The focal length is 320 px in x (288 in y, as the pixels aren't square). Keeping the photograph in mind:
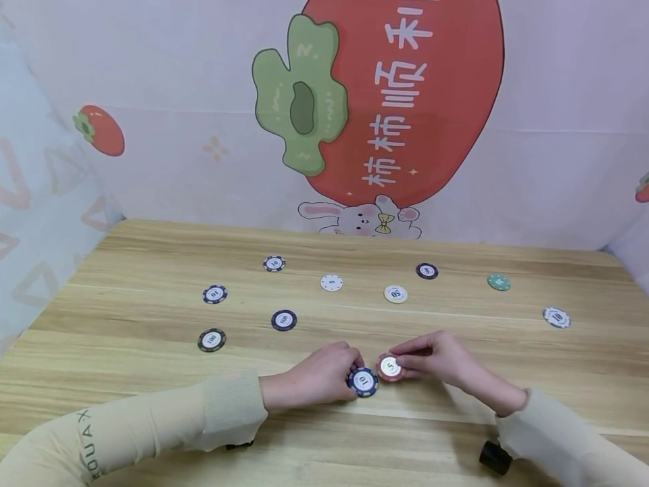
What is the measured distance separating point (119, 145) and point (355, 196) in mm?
407

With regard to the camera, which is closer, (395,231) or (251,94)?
(251,94)

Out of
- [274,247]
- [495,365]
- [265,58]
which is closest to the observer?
[265,58]

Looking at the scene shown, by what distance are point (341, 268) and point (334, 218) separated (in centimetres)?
11.3

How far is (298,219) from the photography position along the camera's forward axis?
24.69 inches

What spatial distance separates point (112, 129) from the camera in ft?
1.67

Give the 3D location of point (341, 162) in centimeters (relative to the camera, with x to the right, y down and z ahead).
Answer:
(2.8, -14.8, 52.3)

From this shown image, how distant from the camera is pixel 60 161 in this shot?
52.5 cm

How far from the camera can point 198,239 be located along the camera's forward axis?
61.9cm

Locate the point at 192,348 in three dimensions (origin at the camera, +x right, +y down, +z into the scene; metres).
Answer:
(-0.192, 0.169, 0.465)

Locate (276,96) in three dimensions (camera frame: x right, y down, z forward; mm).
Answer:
(-68, -234, 455)

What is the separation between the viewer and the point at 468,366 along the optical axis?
0.36 meters

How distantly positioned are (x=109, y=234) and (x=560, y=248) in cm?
88.7

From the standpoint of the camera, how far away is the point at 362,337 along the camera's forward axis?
486 mm

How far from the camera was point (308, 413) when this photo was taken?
40.8 centimetres

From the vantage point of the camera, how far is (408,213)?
0.59m

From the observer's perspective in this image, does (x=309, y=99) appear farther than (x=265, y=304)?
No

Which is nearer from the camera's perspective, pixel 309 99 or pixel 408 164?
pixel 309 99

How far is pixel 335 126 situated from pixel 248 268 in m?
0.31

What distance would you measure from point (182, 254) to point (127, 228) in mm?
146

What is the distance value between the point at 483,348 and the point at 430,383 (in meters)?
0.11

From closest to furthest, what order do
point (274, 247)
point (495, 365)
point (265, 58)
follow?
point (265, 58)
point (495, 365)
point (274, 247)

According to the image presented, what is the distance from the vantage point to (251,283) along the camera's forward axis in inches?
21.76
